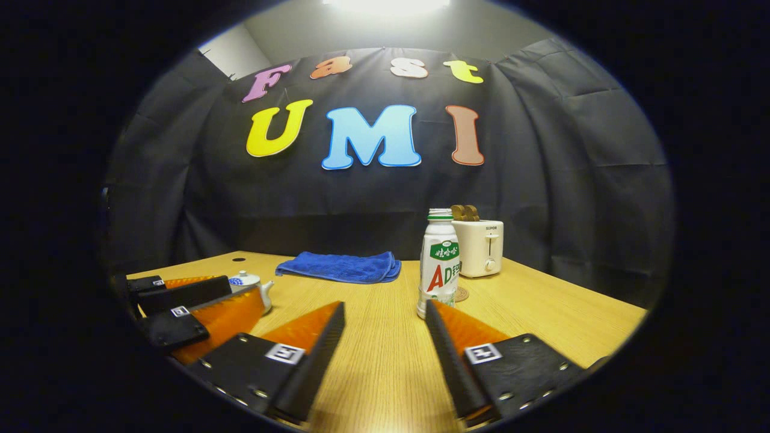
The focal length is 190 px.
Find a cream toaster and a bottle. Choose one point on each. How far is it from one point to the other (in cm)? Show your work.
Cream toaster: pixel (479, 233), depth ≈ 41.9 cm
Bottle: pixel (440, 257), depth ≈ 25.0 cm
Gap across the image ≈ 15.2 cm
Depth gap = 41.9 − 25.0 = 16.9 cm
Straight-line distance = √(gap across the image² + depth gap²) = √(15.2² + 16.9²) = 22.7 cm
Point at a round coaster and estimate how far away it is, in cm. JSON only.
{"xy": [461, 295], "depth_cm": 34.0}
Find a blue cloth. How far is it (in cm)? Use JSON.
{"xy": [373, 269], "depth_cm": 48.6}
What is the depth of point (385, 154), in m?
0.61
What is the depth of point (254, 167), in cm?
61.6
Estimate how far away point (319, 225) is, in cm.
63.8
